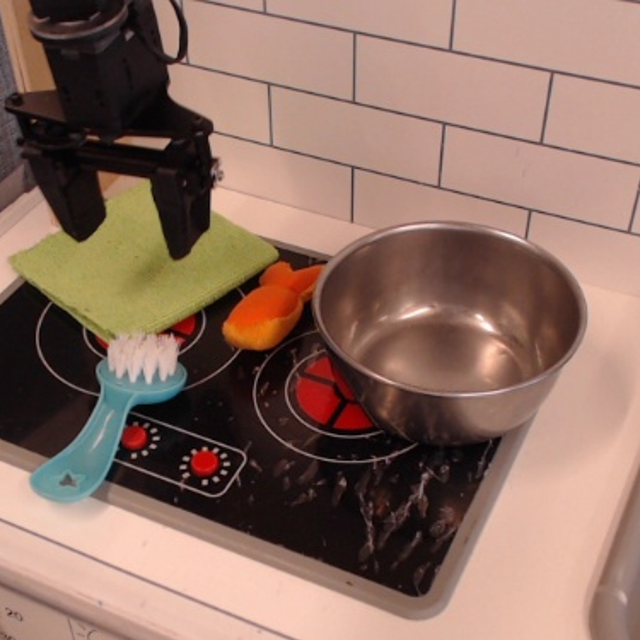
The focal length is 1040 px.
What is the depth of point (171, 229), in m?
0.46
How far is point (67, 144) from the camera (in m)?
0.47
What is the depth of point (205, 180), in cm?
44.3
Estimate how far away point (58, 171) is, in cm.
47.1
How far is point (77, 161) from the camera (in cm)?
46.7
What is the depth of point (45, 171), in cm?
46.6
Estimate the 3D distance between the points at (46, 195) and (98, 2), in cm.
10.4
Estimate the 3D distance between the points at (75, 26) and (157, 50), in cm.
5.2
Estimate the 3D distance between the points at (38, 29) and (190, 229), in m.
0.11
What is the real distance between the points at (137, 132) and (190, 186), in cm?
3.2
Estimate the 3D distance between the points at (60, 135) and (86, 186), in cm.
2.9
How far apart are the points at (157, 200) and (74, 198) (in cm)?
5.9
